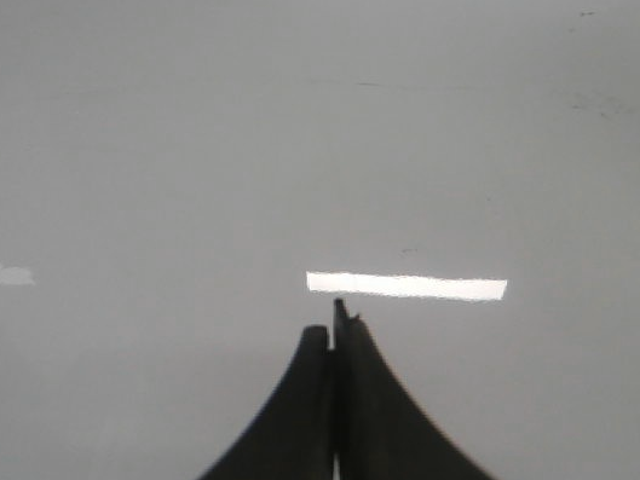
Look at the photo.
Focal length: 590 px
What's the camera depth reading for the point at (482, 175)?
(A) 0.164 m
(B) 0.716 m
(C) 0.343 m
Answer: C
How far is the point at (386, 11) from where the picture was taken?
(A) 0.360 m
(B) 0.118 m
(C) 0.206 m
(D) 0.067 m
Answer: A
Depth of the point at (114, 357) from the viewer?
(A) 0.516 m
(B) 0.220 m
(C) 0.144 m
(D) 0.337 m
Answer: D
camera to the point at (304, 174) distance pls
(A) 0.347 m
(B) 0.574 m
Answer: A
